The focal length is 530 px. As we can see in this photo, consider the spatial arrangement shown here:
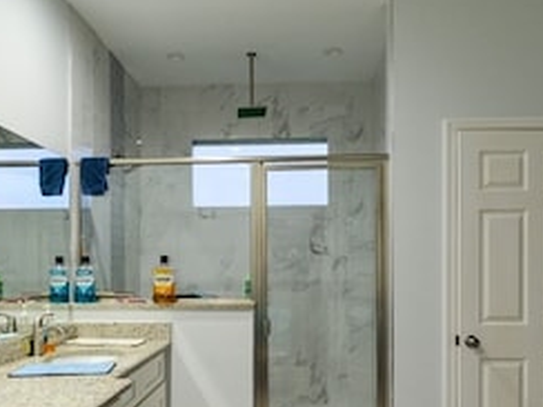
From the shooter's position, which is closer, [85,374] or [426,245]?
[85,374]

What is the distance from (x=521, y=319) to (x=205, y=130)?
271 cm

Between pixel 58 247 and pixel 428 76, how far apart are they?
86.4 inches

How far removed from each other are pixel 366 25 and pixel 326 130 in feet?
3.52

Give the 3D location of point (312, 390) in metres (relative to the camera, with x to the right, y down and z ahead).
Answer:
(0.24, 1.13, 3.04)

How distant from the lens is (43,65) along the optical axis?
2734mm

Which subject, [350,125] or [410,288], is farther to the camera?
[350,125]

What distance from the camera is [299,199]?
321 cm

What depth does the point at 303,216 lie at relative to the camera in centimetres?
321

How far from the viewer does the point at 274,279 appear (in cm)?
314

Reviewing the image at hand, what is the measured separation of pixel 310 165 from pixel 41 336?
1.74 m

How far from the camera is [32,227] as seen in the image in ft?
8.64

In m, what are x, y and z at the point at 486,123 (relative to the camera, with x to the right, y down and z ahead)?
(1.13, -0.39, 2.96)

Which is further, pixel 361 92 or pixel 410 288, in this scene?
pixel 361 92

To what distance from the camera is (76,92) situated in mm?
3130

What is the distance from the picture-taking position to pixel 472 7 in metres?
3.06

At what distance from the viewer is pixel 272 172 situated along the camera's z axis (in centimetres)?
321

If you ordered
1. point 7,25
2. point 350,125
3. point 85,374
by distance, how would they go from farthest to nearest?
1. point 350,125
2. point 7,25
3. point 85,374

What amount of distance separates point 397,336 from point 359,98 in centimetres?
218

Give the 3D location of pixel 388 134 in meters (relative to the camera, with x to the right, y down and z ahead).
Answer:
(0.65, -0.35, 3.09)

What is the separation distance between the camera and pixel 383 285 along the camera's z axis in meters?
3.03

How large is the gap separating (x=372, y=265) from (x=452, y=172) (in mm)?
667

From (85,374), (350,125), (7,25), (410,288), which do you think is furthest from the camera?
(350,125)
